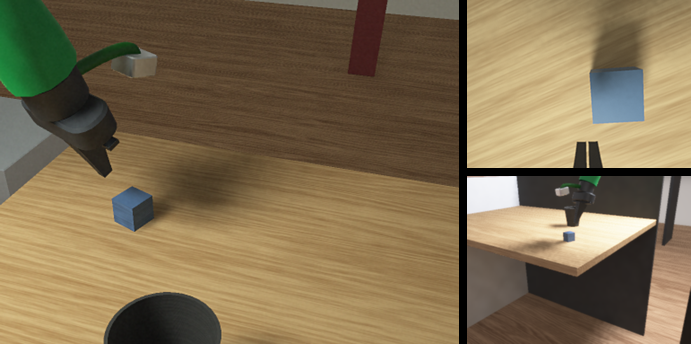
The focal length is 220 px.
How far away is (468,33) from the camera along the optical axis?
0.186m

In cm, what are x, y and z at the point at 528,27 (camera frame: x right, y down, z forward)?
(-4.0, -4.5, 18.2)

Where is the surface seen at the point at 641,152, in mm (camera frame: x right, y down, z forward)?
(54, 59, 188)

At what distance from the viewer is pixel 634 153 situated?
0.188 meters

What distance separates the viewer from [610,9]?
174mm

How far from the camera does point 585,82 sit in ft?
0.602

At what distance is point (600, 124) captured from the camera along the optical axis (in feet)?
0.615

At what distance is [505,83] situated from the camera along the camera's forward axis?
189 millimetres

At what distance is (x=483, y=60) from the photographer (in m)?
0.188

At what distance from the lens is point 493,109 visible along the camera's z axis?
19.3 centimetres

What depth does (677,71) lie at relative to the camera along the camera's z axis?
6.94 inches
